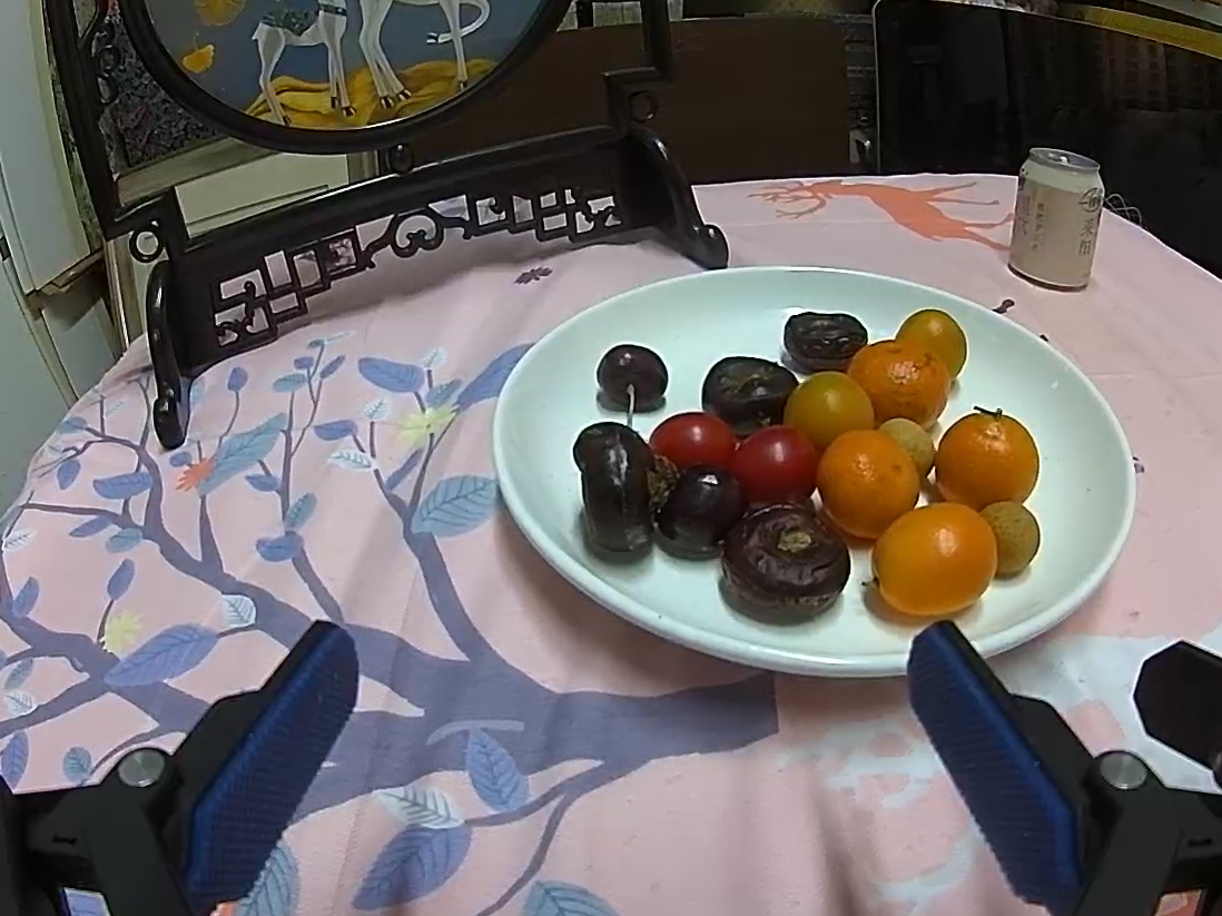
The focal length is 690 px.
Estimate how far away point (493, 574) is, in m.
0.24
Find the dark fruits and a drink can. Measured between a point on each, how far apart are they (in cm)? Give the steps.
Dark fruits: pixel (784, 562), depth ≈ 20.2 cm
Drink can: pixel (1056, 220), depth ≈ 37.9 cm
Difference across the image ≈ 30.0 cm
Depth difference = 37.9 − 20.2 = 17.7 cm
Straight-line distance = √(difference across the image² + depth difference²) = √(30.0² + 17.7²) = 34.8 cm
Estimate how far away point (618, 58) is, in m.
1.02
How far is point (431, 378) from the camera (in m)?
0.36
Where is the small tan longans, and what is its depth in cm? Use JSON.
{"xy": [1009, 523], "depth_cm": 20.1}
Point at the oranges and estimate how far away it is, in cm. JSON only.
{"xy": [934, 560], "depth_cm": 18.6}
